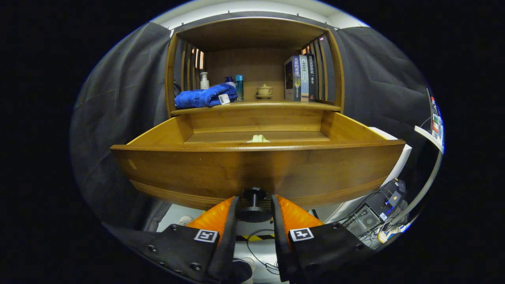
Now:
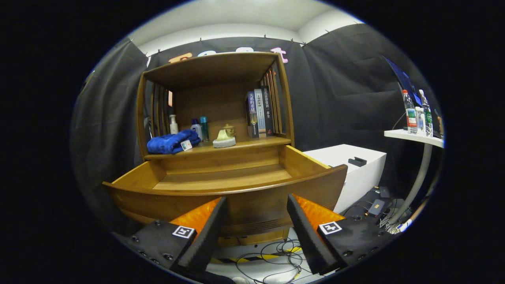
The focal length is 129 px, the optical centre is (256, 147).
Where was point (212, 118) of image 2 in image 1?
[248, 78]
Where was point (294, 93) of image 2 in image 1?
[331, 68]
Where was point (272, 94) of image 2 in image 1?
[318, 62]
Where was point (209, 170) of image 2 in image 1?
[245, 130]
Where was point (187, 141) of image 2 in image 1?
[225, 95]
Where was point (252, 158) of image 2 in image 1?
[294, 121]
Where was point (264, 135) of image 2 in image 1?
[306, 100]
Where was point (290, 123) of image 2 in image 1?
[341, 91]
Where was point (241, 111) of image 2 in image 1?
[280, 75]
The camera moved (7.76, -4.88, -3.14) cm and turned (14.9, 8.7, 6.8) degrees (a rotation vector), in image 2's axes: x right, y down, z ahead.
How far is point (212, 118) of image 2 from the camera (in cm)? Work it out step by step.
Match in image 1: (248, 78)
Lens distortion: too large to triangulate
Estimated depth ≈ 71.2 cm
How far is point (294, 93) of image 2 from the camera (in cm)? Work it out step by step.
Match in image 1: (331, 68)
Lens distortion: too large to triangulate
Estimated depth ≈ 109.6 cm
